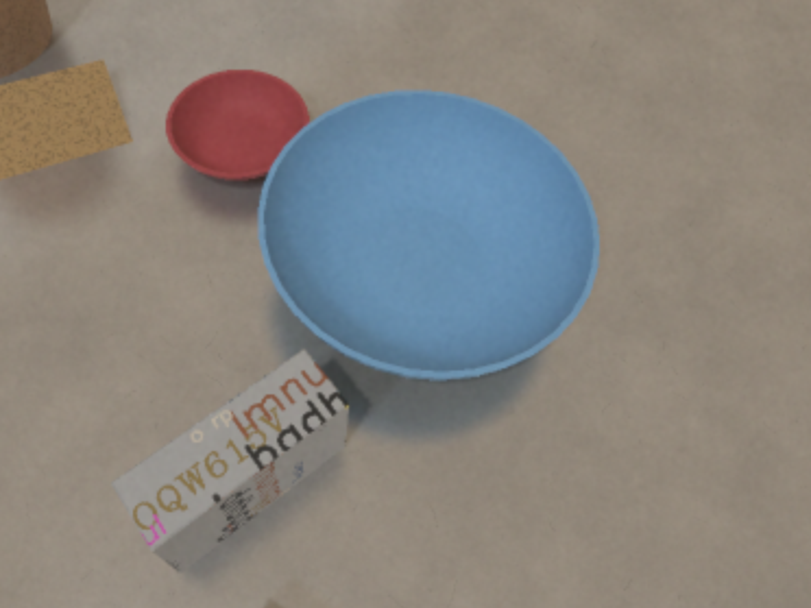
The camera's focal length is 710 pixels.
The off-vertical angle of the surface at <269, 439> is 90 deg.
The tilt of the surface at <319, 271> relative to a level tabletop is 34 deg.
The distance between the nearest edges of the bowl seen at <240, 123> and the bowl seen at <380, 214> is 1.4 centimeters.
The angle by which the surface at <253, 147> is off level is 0 deg.
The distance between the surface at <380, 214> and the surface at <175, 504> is 19.7 centimeters.
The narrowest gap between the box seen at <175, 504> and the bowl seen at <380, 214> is 1.3 centimeters.
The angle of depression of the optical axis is 62 deg.
